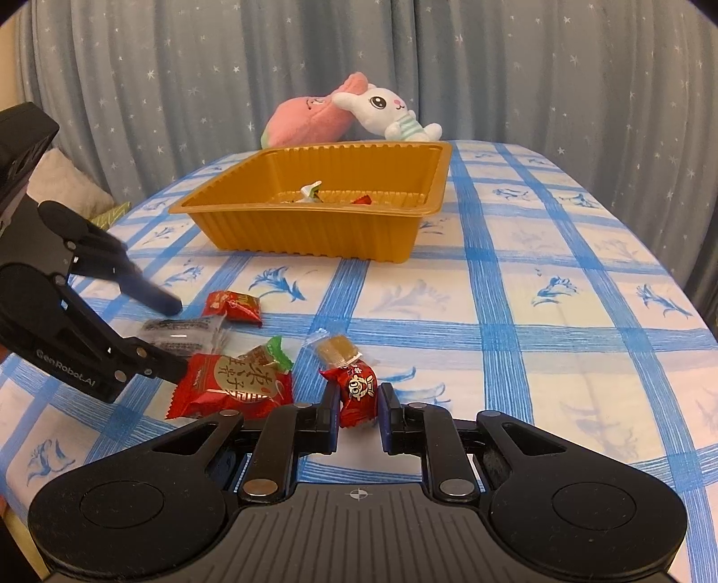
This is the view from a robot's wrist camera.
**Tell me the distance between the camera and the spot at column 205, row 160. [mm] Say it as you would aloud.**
eight hundred eighty-four millimetres

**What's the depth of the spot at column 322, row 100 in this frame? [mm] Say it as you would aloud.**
five hundred forty-nine millimetres

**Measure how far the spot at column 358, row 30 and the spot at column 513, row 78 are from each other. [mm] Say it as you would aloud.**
three hundred ninety millimetres

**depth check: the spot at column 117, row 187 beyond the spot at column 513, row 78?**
yep

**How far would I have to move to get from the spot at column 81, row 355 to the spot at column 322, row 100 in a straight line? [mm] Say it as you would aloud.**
six hundred seven millimetres

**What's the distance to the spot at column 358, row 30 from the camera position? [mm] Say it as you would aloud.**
five hundred fifty-nine millimetres

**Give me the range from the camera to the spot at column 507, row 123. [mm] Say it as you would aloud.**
six hundred ninety-five millimetres

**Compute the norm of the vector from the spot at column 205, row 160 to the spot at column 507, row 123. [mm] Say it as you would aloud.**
eight hundred seventy millimetres

